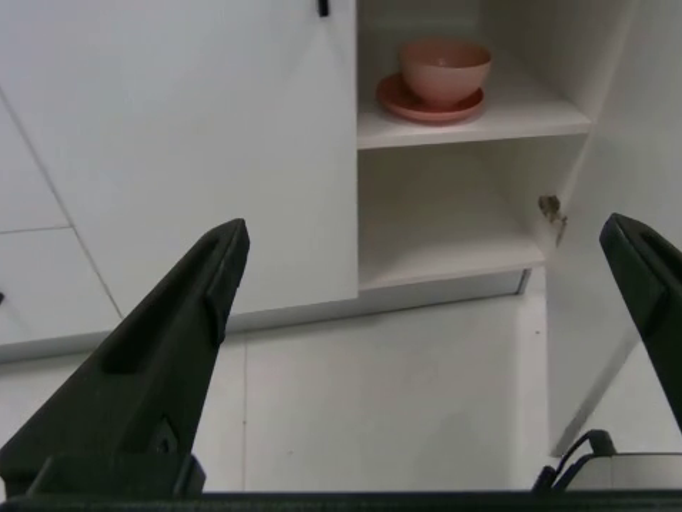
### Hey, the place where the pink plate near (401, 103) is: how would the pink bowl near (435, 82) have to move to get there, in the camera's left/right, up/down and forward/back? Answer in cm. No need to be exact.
Left 5 cm, then down 2 cm, then forward 2 cm

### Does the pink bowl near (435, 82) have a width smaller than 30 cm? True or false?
True

